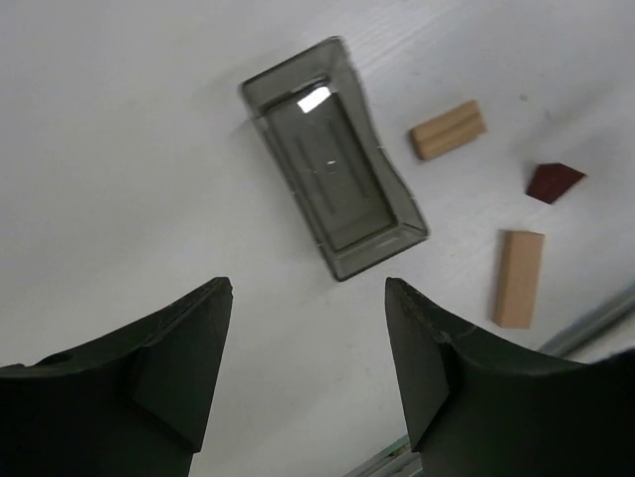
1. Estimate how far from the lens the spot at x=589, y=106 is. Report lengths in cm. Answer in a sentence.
In this image, the depth of the spot at x=589, y=106 is roughly 34.8 centimetres.
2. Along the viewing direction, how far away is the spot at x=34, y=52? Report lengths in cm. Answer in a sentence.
The distance from the camera to the spot at x=34, y=52 is 32.2 centimetres.
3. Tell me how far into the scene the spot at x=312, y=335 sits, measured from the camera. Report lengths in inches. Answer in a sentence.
The range from the camera to the spot at x=312, y=335 is 14.3 inches.
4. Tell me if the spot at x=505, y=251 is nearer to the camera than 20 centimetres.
No.
